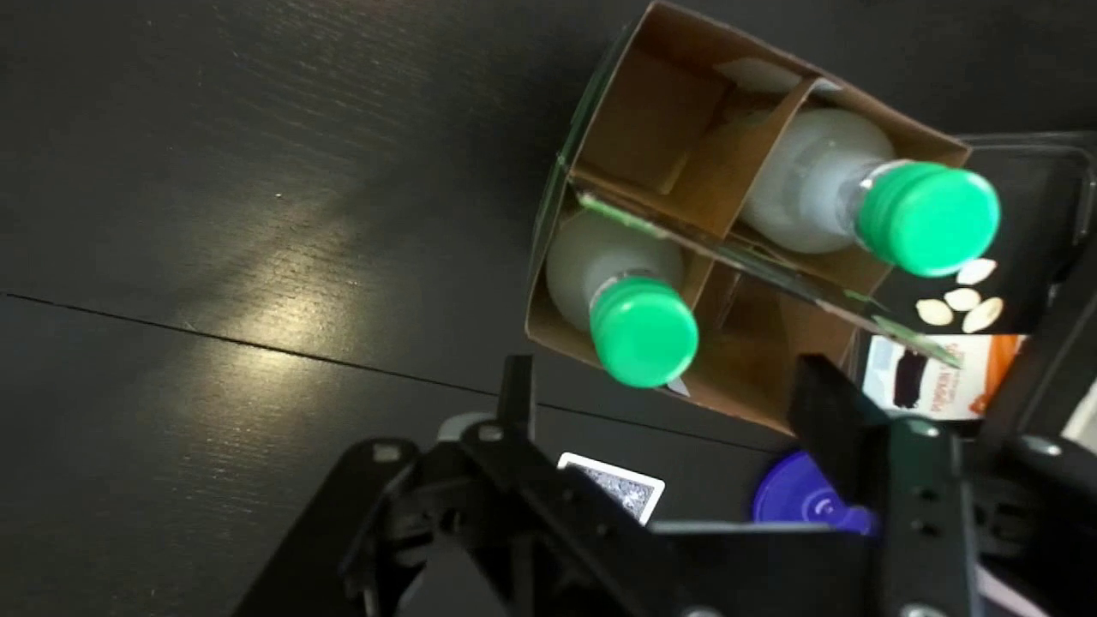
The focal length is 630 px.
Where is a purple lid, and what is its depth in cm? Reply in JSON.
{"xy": [794, 498], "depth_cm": 36.5}
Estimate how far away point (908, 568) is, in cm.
7.6
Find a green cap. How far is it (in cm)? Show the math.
Position in the image: (927, 219)
Edge pixels: (915, 274), (942, 165)
Apparent size = √((942 - 915)² + (274 - 165)²) = 112 px
True size ≈ 2.8 cm
Distance = focal length × true size / apparent size = 630 × 2.8 / 112 = 15.8 cm
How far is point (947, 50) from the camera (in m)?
0.29
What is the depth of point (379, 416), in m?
0.35
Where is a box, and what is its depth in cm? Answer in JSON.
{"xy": [661, 159], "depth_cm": 29.1}
